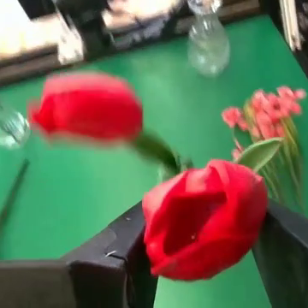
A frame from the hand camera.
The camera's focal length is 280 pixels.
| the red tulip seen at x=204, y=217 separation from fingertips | 39 mm. |
